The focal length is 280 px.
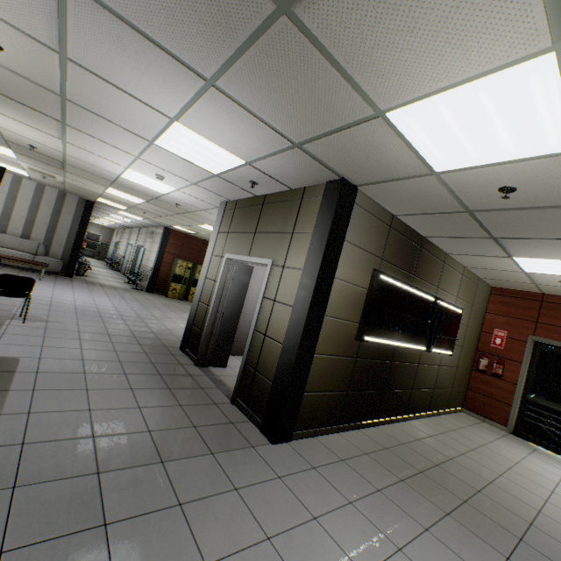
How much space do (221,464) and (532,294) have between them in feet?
25.4

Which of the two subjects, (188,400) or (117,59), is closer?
(117,59)

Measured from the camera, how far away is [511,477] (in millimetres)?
4152

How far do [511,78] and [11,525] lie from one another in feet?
12.9

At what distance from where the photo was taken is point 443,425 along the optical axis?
566 cm

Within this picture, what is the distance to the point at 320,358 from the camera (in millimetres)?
3641

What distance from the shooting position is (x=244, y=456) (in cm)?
294

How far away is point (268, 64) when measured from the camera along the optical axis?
1.98 metres

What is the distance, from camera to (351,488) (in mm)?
2885

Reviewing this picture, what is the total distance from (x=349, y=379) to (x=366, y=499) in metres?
1.49

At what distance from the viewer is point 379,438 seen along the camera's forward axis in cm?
424

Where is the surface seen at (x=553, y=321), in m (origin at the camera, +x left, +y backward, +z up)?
(-6.08, -6.24, -0.91)

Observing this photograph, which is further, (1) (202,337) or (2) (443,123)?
(1) (202,337)

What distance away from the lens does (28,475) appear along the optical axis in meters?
2.04

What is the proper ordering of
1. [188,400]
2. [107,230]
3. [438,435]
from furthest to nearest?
1. [107,230]
2. [438,435]
3. [188,400]

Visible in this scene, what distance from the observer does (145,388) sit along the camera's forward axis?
150 inches

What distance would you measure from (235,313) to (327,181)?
3.08m

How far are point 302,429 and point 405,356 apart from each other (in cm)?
245

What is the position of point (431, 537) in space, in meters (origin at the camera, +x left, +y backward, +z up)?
(-1.35, -2.50, -2.29)

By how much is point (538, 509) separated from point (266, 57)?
566cm

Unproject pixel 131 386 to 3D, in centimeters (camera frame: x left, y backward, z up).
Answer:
(201, -379, -143)

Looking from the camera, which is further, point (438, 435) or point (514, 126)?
point (438, 435)

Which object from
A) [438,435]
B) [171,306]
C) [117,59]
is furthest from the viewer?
[171,306]
